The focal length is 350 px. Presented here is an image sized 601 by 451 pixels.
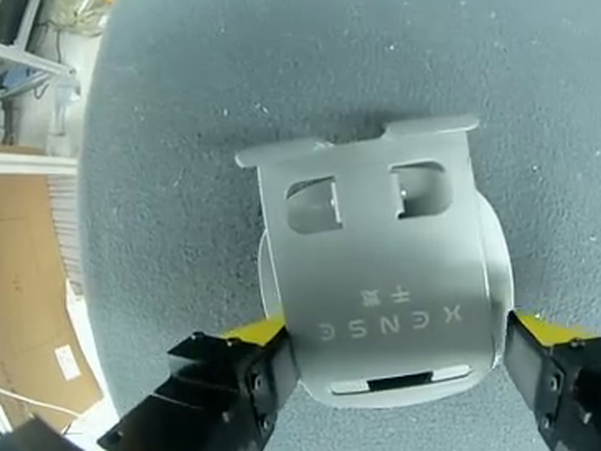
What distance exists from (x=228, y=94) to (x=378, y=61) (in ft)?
0.181

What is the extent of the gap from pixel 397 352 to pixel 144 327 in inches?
4.36

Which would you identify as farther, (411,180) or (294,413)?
(294,413)

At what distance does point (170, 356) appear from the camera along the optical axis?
0.080 m

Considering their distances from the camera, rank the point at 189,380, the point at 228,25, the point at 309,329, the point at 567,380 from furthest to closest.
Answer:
the point at 228,25, the point at 309,329, the point at 189,380, the point at 567,380

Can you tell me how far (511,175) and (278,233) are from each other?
0.251 ft

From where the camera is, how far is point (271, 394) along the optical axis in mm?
86

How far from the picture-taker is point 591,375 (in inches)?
2.02

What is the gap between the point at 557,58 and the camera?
3.44 inches

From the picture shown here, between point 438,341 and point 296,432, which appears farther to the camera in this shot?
point 296,432

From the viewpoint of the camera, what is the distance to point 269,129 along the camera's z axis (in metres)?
0.117

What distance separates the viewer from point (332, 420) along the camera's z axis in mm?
123

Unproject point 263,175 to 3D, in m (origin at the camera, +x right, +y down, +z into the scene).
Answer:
(-0.011, -0.014, 0.098)

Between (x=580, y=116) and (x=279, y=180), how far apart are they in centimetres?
10.5

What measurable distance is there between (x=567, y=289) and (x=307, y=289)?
0.091 m

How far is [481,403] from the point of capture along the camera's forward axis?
0.108 m

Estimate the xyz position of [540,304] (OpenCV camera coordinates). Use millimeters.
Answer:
(82, 30, 99)

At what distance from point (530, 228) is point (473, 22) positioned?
7.6 centimetres

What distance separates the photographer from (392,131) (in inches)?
3.49

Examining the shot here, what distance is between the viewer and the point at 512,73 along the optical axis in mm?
93

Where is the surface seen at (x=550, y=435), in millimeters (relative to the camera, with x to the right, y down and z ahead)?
(56, 56, 59)

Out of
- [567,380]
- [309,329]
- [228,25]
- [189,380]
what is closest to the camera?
[567,380]
